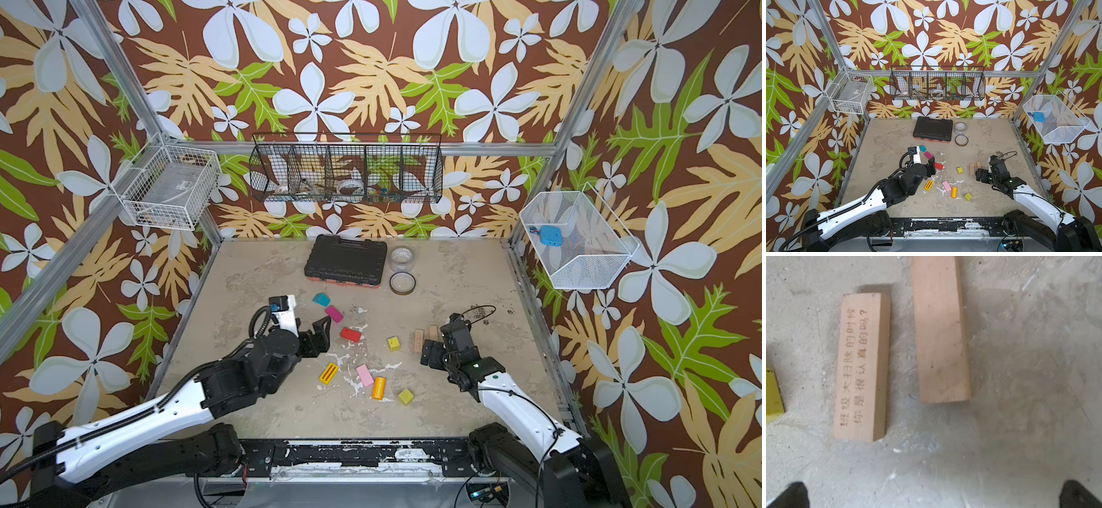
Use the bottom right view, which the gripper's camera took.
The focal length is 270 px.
1. What distance separates the plain wood bar at <939, 323> from the camera? Reply in plain English.
Its depth is about 13.8 centimeters.
2. Work out how far the plain wood bar at <939, 323> is from the printed wood bar at <861, 366>. Reply in plain English.
About 4.8 centimeters apart.
3. how about the printed wood bar at <861, 366>, is it farther than 31 centimeters from the camera
Reply YES or NO.
NO
4. Checking: how far is pixel <820, 353> from my camera right now? Reply in plain English.
Looks like 17.1 centimeters.
5. Give the depth of pixel <812, 472> relative to the camera. Reply in plain English.
About 17.2 centimeters.
6. Estimate the distance from the camera to pixel <968, 480>. Reply in plain English.
15.0 centimeters, roughly.
7. What's the distance to pixel <1027, 279> from the camera position? Reply in plain English.
Its depth is about 14.2 centimeters.
